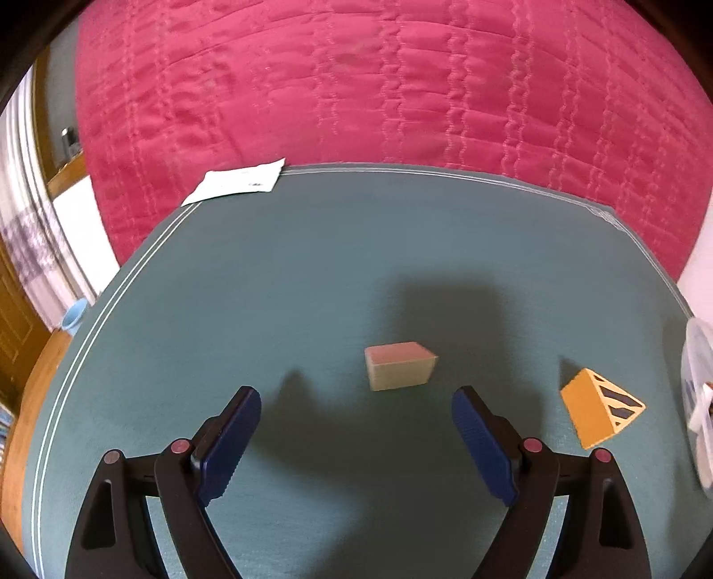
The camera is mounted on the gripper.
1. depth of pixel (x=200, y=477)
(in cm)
About 5.7 cm.
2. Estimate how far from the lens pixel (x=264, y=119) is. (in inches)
Estimated at 13.4 in.
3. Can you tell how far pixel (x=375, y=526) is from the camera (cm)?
9.5 cm from the camera.
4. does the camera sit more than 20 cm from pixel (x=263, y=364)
No.
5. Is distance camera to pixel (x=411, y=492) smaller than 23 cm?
Yes.
